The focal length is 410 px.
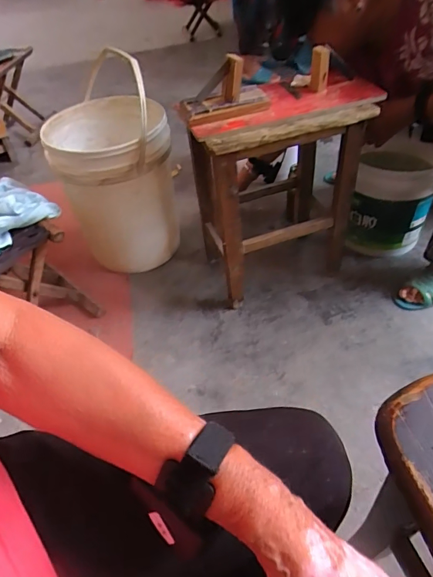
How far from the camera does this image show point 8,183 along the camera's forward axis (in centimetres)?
100.5

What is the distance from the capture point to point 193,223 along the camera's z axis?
1.330 metres

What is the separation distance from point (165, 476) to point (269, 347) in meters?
0.705

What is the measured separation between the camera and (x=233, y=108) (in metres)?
0.795

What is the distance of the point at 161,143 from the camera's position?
0.980 m

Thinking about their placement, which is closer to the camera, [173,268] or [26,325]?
[26,325]

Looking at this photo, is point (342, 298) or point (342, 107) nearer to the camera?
point (342, 107)

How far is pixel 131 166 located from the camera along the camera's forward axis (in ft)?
3.112

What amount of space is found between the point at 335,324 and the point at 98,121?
85.8 cm

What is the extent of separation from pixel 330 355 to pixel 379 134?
1.696 feet

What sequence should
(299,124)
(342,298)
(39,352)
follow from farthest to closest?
1. (342,298)
2. (299,124)
3. (39,352)

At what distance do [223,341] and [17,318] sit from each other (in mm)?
716

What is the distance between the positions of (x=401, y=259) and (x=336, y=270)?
0.626 feet

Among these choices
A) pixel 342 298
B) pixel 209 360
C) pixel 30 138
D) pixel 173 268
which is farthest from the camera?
pixel 30 138

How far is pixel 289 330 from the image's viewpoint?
980mm

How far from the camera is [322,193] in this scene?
4.597 feet

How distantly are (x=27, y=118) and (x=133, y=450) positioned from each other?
221.6 centimetres

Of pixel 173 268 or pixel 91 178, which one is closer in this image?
pixel 91 178

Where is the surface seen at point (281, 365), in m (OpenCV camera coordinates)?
(0.142, 0.169, 0.906)

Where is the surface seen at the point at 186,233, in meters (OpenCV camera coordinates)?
(-0.095, -0.174, 1.298)

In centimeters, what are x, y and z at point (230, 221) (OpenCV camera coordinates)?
(3.0, -13.8, 85.4)

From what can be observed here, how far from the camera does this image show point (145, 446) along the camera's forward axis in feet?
0.833

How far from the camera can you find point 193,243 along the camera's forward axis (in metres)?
1.258
